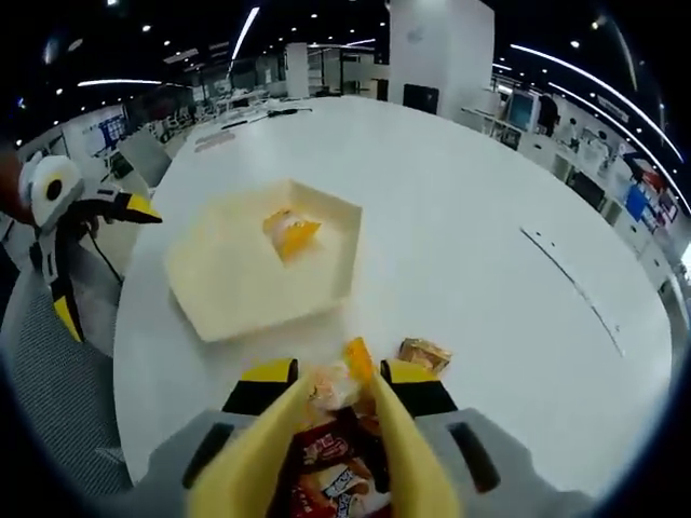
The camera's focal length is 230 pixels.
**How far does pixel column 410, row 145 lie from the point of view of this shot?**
around 51 centimeters

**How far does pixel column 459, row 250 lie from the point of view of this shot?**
around 25 centimeters

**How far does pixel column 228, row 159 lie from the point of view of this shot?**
around 48 centimeters

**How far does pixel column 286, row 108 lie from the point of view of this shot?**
around 100 centimeters

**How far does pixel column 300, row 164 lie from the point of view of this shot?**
around 41 centimeters

